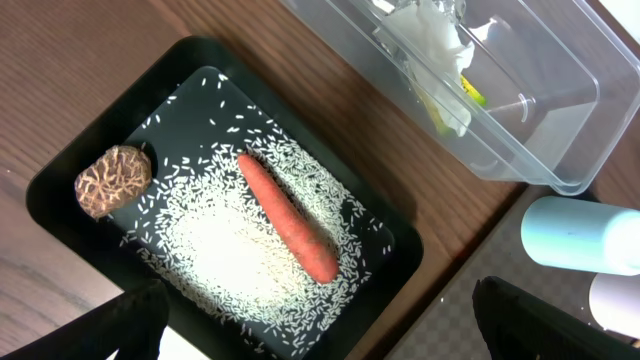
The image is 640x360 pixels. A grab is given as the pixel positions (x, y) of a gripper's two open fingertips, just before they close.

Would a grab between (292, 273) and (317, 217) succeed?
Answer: Yes

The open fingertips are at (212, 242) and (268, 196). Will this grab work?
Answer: No

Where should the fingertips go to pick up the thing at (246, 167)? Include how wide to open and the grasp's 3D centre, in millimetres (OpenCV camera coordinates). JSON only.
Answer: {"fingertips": [[263, 234], [305, 202]], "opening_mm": 47, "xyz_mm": [-34, 34, 295]}

